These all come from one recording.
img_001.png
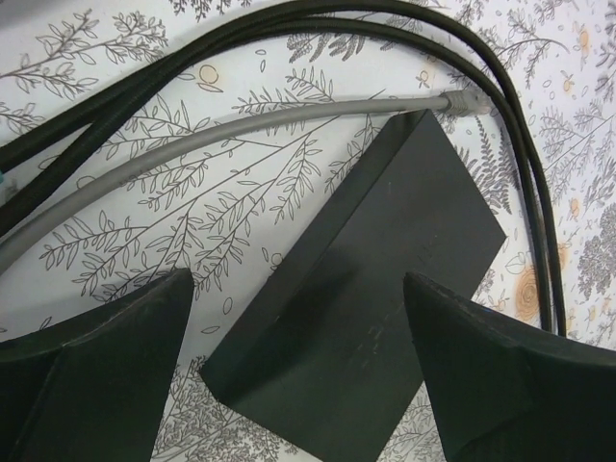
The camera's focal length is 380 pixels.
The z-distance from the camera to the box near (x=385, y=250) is 17.5 cm.
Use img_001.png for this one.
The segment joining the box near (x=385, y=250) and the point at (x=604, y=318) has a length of 34.0 cm.
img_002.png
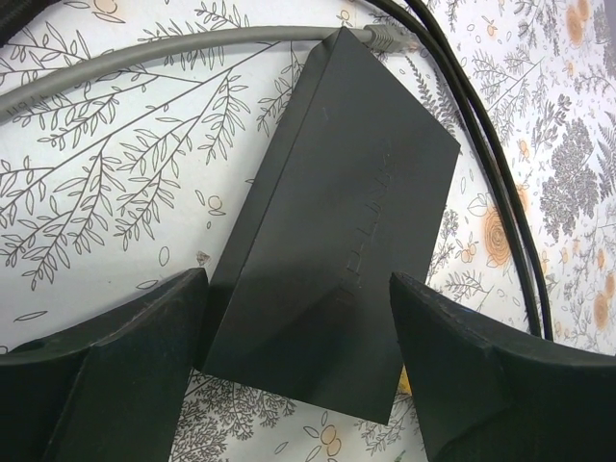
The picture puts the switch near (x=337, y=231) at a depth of 16.1 cm.
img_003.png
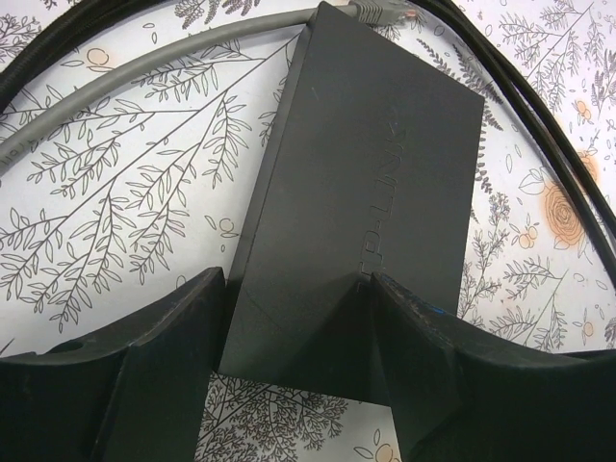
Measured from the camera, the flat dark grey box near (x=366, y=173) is 16.0 cm away.
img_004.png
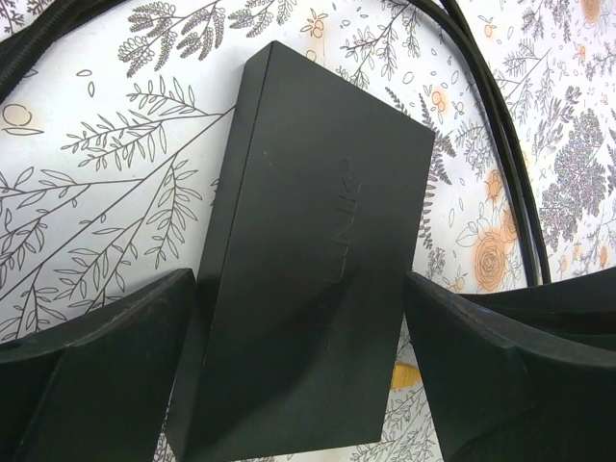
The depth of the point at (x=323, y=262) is 15.9 cm.
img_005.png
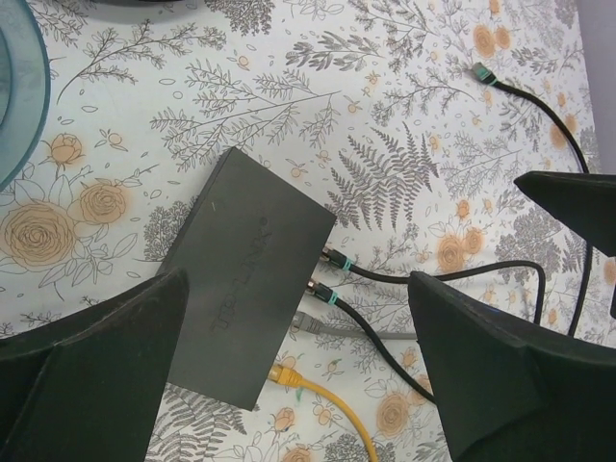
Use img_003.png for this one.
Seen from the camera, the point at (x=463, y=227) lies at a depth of 17.9 cm.
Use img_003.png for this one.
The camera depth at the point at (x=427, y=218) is 17.1 cm.
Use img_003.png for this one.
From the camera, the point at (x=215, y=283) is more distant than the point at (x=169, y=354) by 4.6 cm.
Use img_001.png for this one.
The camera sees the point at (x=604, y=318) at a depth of 37.3 cm.
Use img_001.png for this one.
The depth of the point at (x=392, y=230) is 17.6 cm.
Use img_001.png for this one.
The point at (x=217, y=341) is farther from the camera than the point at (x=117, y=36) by 3.2 cm.
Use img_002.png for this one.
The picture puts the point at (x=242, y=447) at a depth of 16.0 cm.
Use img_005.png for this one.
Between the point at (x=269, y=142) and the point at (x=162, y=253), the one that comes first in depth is the point at (x=162, y=253).
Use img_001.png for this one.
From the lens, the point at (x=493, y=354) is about 8.0 cm away.
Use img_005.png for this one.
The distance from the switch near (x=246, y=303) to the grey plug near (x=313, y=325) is 6.5 cm.
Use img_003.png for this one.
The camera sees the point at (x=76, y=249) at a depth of 13.5 cm.
